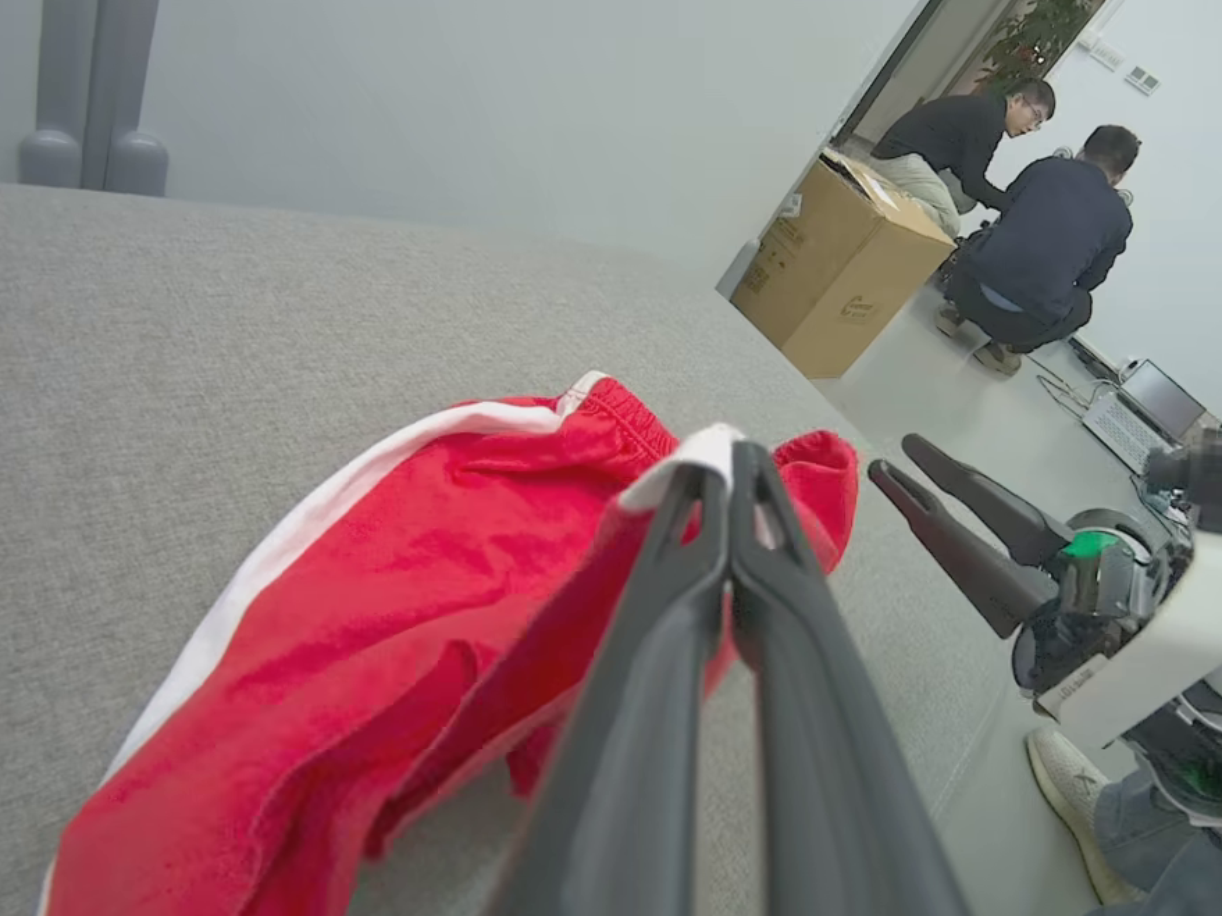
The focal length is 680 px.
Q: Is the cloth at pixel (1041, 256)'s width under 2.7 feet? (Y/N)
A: Y
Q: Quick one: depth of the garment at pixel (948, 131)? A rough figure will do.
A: 9 feet
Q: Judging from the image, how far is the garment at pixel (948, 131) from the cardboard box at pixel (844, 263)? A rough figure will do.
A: 6 feet
